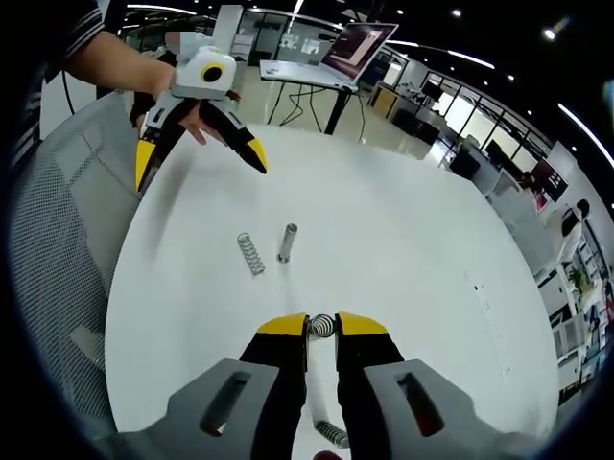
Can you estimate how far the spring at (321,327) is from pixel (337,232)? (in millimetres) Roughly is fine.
188 millimetres

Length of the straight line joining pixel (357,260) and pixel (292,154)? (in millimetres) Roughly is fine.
263 millimetres

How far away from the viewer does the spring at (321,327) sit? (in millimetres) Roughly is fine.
116 millimetres

